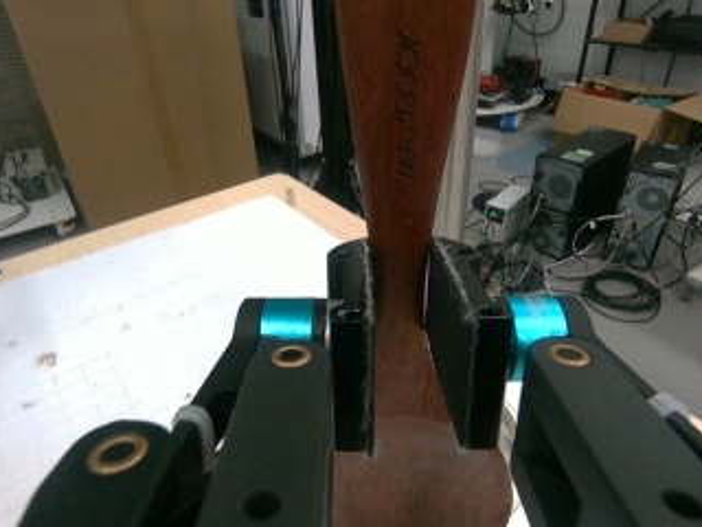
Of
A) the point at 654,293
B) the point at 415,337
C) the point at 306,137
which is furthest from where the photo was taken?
the point at 306,137

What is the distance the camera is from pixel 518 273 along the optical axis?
5.321ft

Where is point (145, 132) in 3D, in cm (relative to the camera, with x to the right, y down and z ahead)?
(-79.1, -50.3, 182.9)

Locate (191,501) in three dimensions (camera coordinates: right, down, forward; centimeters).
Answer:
(-1.9, 2.9, 5.8)

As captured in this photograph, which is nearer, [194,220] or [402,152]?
[402,152]

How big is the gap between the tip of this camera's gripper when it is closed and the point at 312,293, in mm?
406

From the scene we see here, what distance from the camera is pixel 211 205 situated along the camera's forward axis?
72.3 centimetres

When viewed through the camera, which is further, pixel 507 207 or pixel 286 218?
pixel 507 207

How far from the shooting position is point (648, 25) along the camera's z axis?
241.5cm

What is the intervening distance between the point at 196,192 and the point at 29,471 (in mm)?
1808

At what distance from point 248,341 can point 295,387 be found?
22 millimetres

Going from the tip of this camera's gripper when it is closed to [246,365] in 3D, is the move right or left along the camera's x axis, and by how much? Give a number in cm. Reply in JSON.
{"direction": "left", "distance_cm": 2.5}

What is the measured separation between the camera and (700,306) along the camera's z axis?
143.1 cm

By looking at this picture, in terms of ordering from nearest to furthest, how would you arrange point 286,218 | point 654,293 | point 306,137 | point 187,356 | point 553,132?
point 187,356
point 286,218
point 654,293
point 306,137
point 553,132

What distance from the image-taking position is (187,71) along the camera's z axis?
71.01 inches

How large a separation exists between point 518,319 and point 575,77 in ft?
10.924

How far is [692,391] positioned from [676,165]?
0.712m

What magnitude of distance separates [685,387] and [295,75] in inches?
52.15

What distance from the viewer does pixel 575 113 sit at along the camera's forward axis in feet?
7.800

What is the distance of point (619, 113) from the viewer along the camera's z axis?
218.1 centimetres

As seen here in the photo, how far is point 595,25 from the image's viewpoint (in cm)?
273.8

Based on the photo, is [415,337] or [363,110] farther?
[415,337]

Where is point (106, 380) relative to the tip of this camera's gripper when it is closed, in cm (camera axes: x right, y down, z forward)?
(-22.6, 9.8, 30.8)

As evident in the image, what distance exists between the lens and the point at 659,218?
148.5 centimetres

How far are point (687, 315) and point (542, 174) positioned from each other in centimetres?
60.3

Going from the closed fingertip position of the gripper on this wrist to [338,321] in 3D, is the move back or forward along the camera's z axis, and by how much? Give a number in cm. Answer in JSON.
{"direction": "back", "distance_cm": 3.7}

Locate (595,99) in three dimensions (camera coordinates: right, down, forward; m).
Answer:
(1.177, -0.787, 2.283)
